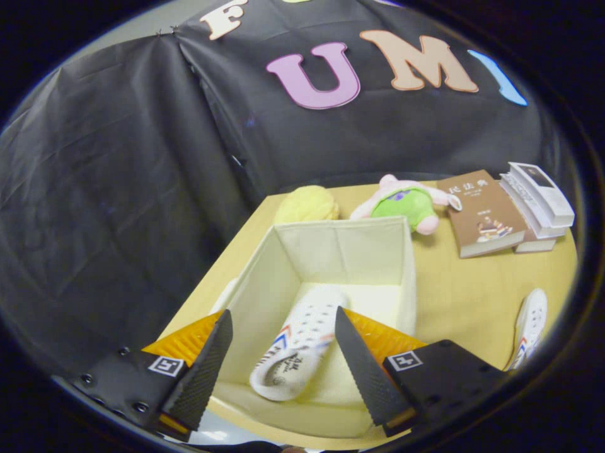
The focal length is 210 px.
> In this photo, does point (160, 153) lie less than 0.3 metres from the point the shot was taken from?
No
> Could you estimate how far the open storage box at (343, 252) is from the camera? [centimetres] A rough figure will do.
29 centimetres
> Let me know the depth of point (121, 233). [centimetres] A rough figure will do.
45 centimetres
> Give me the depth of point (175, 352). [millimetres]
71 millimetres
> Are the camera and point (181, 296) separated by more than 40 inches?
No
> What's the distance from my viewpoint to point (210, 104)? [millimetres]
679 millimetres
